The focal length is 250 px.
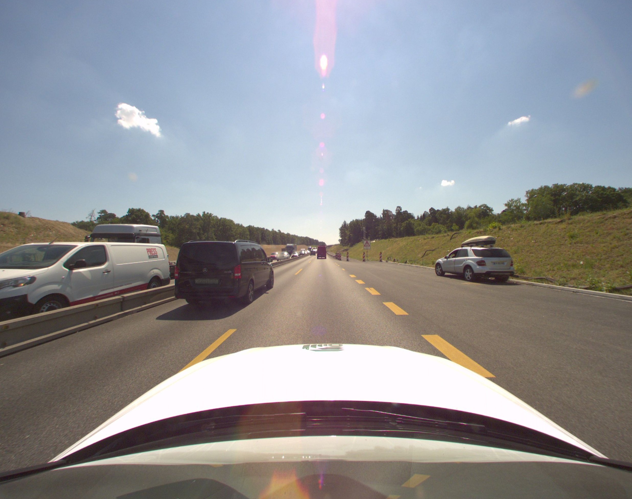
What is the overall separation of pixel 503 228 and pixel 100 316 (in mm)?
25534

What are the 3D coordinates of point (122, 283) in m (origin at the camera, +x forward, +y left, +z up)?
(7.24, 5.59, -0.98)

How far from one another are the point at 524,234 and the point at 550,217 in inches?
88.5

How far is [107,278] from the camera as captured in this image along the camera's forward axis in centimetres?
671

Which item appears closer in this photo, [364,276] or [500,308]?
[500,308]

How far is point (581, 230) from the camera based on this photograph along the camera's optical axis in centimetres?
1343

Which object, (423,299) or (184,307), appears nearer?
(184,307)

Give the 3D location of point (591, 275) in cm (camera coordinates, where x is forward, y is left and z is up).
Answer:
(915, -1034, -97)

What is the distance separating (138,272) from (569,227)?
21582 millimetres

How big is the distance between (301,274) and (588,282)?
44.5 ft

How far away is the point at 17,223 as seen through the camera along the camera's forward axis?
41755 millimetres

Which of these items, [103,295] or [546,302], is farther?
[546,302]

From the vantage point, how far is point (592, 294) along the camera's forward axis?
332 inches

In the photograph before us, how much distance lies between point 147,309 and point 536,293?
41.2 ft

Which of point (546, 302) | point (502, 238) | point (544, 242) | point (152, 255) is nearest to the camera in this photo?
point (546, 302)

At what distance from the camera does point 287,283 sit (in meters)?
12.1

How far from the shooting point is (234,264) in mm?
6159

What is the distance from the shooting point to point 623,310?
600cm

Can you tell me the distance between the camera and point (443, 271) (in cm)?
1481

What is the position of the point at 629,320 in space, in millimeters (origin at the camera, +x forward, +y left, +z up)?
(5173, -6673, -1502)

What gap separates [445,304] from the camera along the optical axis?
6.90 metres

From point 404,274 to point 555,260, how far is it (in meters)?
7.47

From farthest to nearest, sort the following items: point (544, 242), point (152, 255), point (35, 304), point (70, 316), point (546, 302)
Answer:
point (544, 242)
point (152, 255)
point (546, 302)
point (35, 304)
point (70, 316)
